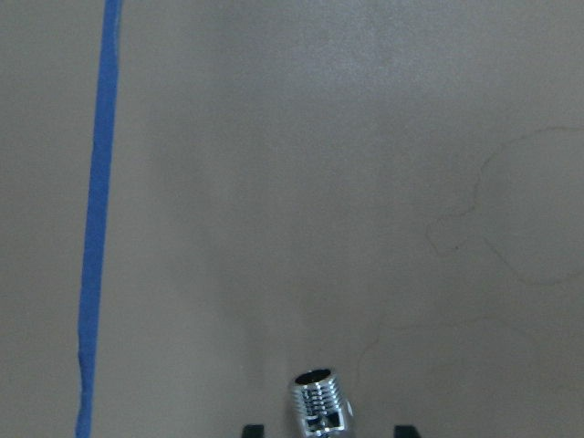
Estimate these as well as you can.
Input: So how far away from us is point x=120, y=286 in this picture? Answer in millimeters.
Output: I'd estimate 200 mm.
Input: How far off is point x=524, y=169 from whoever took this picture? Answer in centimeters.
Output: Estimated at 18.6 cm.
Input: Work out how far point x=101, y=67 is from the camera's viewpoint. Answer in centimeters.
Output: Approximately 20.1 cm.
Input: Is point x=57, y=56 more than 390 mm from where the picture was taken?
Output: Nope.
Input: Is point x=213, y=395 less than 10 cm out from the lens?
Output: Nope.
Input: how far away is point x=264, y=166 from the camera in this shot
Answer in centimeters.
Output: About 19.4 cm from the camera.
